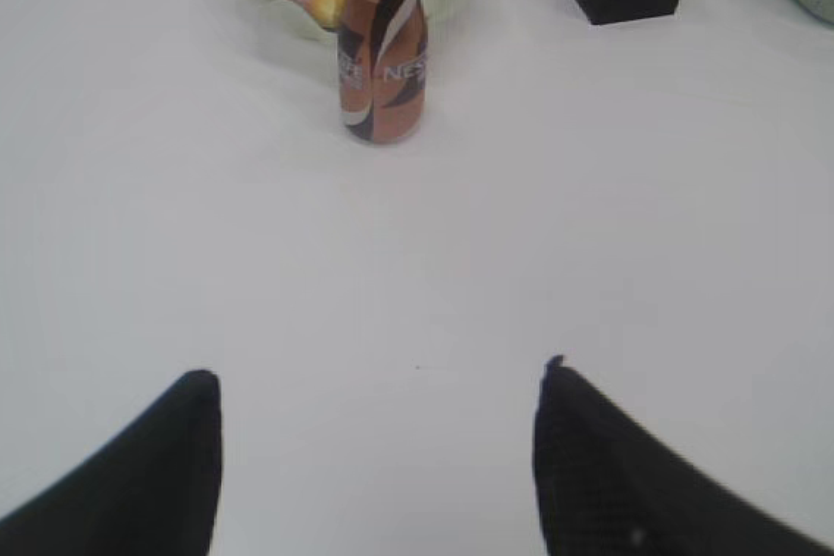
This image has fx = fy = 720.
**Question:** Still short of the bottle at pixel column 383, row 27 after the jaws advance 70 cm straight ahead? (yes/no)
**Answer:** no

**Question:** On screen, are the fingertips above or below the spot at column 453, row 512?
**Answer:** above

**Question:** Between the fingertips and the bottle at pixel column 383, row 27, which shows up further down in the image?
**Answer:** the fingertips

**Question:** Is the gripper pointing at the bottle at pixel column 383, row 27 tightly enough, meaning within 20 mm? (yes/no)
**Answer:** no

